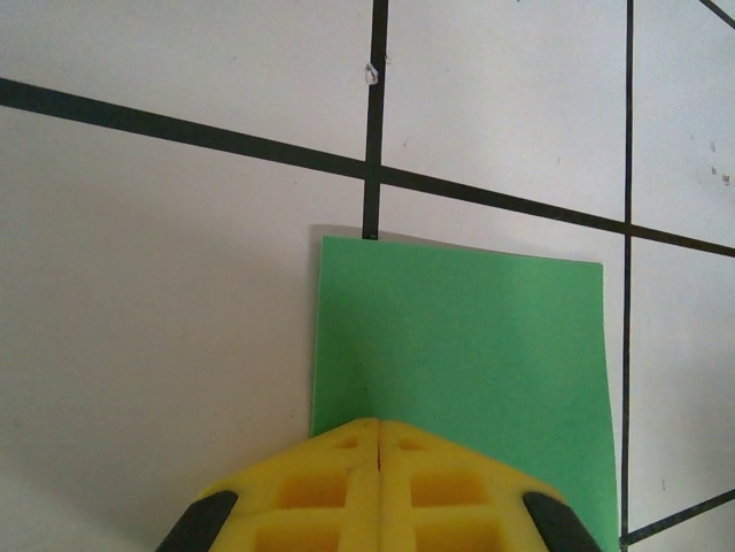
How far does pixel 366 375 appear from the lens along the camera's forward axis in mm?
95

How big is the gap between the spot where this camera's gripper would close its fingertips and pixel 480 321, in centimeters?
4.0

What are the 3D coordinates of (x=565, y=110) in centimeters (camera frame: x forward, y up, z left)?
(13.3, 4.9, -5.9)

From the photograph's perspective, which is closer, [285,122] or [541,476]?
[285,122]

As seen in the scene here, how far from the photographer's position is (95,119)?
7.1cm

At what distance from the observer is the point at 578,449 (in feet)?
0.426

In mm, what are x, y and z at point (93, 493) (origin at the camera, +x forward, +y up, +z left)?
(69, -33, 42)

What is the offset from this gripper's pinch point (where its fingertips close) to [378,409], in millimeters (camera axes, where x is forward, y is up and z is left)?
(2, 7, -1)

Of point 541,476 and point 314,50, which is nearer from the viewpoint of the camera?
point 314,50

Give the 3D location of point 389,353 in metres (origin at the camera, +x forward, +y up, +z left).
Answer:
(0.097, -0.016, -0.005)

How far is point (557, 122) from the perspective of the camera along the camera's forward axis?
0.131 meters

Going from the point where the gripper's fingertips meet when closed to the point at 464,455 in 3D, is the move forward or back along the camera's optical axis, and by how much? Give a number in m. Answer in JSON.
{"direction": "back", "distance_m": 0.019}

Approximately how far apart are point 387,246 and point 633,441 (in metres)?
0.115

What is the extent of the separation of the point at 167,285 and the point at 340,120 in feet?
0.156

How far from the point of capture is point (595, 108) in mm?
141

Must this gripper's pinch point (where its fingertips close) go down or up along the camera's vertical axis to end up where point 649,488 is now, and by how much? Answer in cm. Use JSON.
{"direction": "down", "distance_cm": 3.7}

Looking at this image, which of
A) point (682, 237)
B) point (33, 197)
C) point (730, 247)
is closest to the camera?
point (33, 197)

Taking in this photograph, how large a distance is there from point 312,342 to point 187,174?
38mm

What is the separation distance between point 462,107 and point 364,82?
0.092ft

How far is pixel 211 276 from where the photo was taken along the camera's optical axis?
0.079 metres

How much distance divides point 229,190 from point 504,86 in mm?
80

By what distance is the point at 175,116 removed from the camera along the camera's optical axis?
0.252 ft

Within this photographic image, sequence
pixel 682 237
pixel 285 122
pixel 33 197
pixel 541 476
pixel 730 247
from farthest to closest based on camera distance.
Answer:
pixel 730 247 > pixel 682 237 > pixel 541 476 > pixel 285 122 > pixel 33 197

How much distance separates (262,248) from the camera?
0.277 feet

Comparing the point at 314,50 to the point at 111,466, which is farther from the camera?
the point at 314,50

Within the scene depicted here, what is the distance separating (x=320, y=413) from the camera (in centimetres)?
8.9
